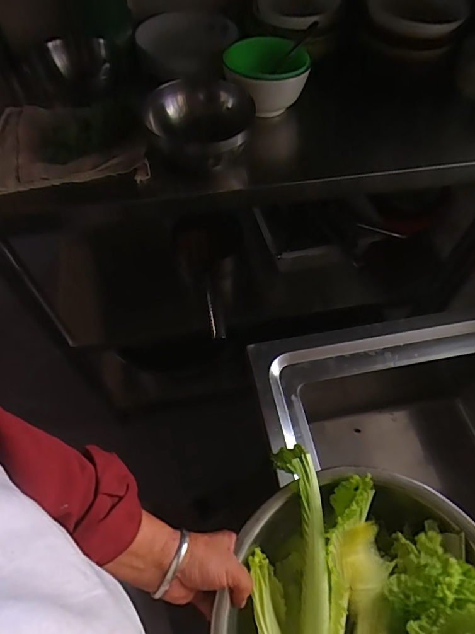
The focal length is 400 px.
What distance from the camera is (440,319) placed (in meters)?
0.703

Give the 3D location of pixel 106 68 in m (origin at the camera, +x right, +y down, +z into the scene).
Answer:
(-0.210, -0.400, 0.639)

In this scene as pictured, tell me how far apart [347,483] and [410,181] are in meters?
0.499

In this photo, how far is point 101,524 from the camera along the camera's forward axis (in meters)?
0.352

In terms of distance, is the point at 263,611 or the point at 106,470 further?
the point at 263,611

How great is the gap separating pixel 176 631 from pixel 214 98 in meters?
1.143

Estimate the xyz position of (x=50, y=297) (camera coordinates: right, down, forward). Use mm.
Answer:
(-387, -41, 819)

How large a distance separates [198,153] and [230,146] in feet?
0.156

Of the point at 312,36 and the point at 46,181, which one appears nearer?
the point at 46,181

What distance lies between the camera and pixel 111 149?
62.9 centimetres

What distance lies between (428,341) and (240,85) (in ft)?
1.723

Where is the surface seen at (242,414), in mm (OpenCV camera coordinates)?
(16, 332, 1355)

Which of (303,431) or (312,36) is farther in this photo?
(312,36)

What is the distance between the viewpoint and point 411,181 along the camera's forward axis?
2.213 ft

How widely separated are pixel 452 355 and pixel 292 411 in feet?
0.984

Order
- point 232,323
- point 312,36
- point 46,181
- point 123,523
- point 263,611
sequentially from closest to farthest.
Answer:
point 123,523
point 263,611
point 46,181
point 312,36
point 232,323

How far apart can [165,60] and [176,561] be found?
88.0 centimetres

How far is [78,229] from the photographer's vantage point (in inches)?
25.77

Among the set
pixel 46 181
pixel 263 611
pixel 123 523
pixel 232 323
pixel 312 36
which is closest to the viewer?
pixel 123 523

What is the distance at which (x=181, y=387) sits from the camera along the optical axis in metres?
1.228

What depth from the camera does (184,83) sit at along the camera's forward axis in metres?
0.614

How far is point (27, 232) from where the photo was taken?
632 millimetres

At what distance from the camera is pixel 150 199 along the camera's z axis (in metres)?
0.606
